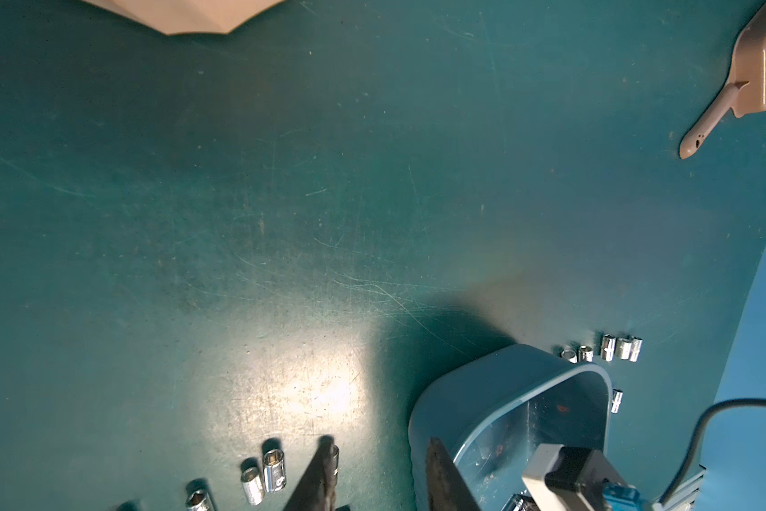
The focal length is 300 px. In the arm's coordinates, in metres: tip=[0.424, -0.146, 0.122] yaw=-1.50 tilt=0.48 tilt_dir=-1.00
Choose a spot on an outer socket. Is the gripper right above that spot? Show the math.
Outer socket: at (273, 459)
Spot straight below the gripper: (311, 307)
Gap right in the picture ≈ -0.031 m
Gap up in the picture ≈ -0.095 m
Picture right, in the arm's axes = (cos(yaw), sin(yaw)) = (cos(-1.50), sin(-1.50)) = (0.071, -0.997)
Picture up, in the arm's axes = (-sin(yaw), cos(yaw)) = (0.997, 0.071)
Move = gap right × picture right + gap up × picture up = -0.031 × (0.071, -0.997) + (-0.095) × (0.997, 0.071) = (-0.097, 0.024) m
Goal = tip + move = (0.424, -0.146) + (-0.097, 0.024) = (0.327, -0.122) m
Distance to move = √((-0.097)² + 0.024²) = 0.100 m
Lined up (within 0.02 m)? 0.100 ≥ 0.02, so no
